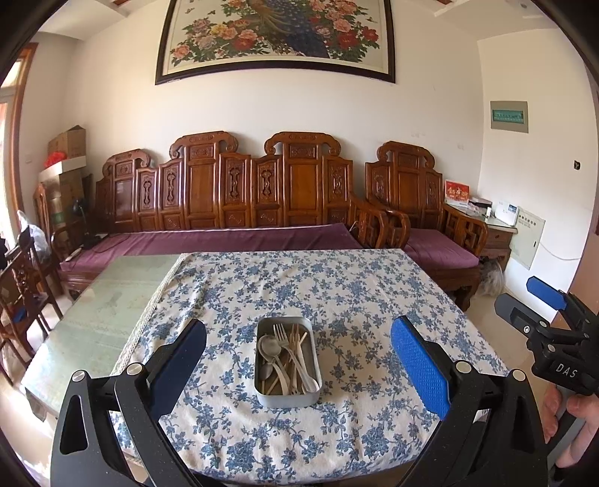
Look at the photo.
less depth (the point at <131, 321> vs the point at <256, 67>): the point at <131, 321>
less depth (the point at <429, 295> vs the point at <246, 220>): the point at <429, 295>
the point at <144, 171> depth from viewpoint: 1.38 meters
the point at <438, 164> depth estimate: 1.58 meters
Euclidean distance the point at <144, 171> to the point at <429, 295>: 1.93 meters
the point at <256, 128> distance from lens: 1.41 meters
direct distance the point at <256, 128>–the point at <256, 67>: 0.48 meters
